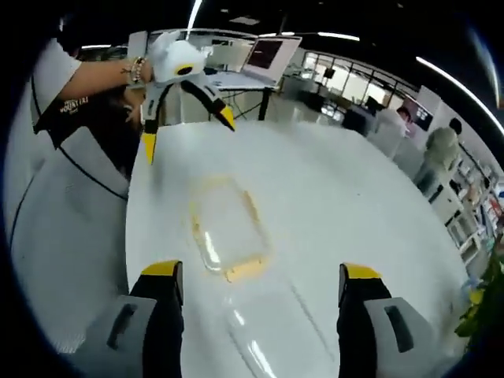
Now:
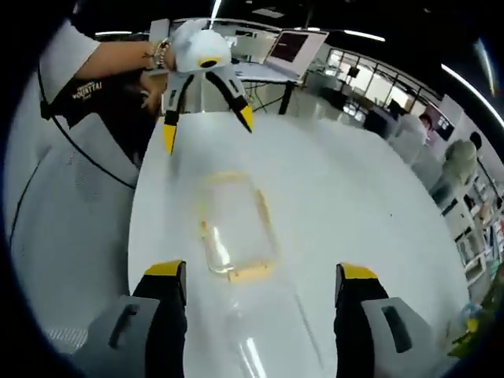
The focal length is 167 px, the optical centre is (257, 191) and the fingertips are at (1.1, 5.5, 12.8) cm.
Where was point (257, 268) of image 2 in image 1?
[252, 264]
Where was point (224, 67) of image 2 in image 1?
[199, 74]
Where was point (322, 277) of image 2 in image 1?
[317, 269]
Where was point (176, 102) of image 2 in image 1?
[155, 111]
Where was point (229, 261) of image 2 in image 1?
[222, 259]
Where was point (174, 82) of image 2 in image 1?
[152, 92]
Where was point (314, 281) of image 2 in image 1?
[310, 273]
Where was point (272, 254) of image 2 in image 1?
[265, 250]
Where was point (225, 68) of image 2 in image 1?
[200, 75]
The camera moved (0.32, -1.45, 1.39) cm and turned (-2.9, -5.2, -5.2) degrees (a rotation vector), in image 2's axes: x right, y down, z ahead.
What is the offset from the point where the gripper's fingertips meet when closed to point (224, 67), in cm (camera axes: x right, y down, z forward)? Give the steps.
In image 1: (199, 74)
Lens distortion: too large to triangulate
Depth by eye ≈ 20.4 cm
Right of the camera ≈ -5.3 cm
Down from the camera ≈ -19.4 cm
From the fingertips = (right, down, depth) - fingertips = (-5.3, -19.4, 20.4) - (1.1, 5.5, 12.8) = (-6.4, -24.9, 7.6) cm
Would the fingertips close on that exact spot? no
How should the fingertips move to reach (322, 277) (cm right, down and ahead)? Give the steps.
In image 1: (317, 269)
Lens distortion: too large to triangulate
Depth by eye ≈ 22.7 cm
Right of the camera ≈ 10.3 cm
Down from the camera ≈ 13.7 cm
From the fingertips = (right, down, depth) - fingertips = (10.3, 13.7, 22.7) - (1.1, 5.5, 12.8) = (9.2, 8.2, 9.9) cm
Would the fingertips close on that exact spot? no
